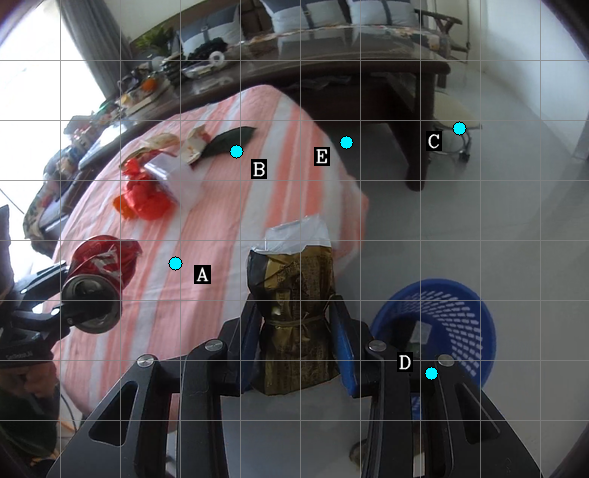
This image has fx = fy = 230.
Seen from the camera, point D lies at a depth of 6.0cm.
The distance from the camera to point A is 23.1cm.
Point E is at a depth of 95.3cm.
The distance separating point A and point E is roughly 92.6cm.
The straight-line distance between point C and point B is 77.3cm.
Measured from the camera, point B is 30.5cm away.
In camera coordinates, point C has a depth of 59.9cm.
